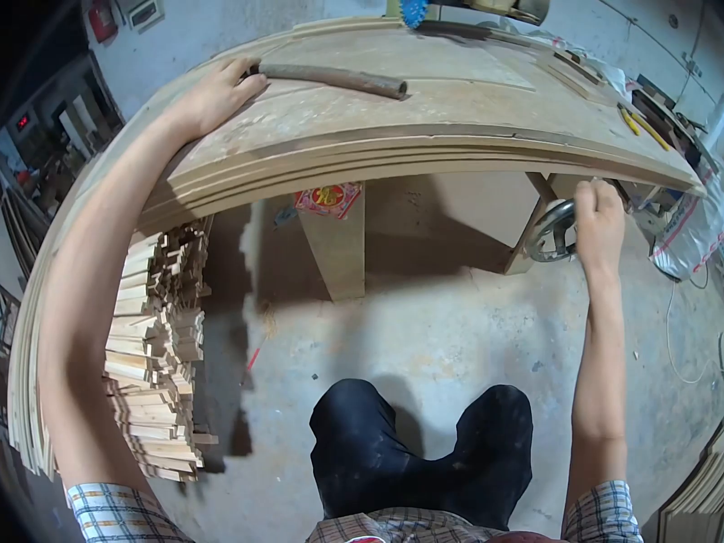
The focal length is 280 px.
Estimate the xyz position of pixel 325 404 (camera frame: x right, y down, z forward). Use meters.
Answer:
(-0.081, 0.277, 0.537)

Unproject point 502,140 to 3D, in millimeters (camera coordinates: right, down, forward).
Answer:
(128, -127, 219)

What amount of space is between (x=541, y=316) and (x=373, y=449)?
0.901 metres

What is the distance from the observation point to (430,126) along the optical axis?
209 millimetres

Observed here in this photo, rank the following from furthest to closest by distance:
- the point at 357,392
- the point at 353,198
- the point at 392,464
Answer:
the point at 353,198 → the point at 357,392 → the point at 392,464

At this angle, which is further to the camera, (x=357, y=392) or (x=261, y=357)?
(x=261, y=357)

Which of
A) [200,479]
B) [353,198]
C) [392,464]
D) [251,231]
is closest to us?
[392,464]

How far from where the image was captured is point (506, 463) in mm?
395

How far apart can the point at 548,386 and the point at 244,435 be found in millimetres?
1153

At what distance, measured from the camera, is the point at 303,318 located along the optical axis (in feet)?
3.379

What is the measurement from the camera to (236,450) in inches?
31.12

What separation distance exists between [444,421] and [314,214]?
755mm

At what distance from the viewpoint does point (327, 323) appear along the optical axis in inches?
39.71

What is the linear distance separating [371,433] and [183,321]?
2.036 feet

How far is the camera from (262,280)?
1137mm

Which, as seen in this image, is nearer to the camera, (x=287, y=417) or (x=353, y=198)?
(x=353, y=198)

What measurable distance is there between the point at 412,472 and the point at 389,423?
0.114 metres

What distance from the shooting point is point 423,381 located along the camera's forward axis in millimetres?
887

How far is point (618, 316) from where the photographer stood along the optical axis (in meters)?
0.230

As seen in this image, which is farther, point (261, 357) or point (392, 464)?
point (261, 357)

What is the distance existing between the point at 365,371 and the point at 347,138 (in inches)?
33.16

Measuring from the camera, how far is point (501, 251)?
108.8 cm

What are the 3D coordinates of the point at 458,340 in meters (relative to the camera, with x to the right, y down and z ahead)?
(0.346, 0.246, 0.946)
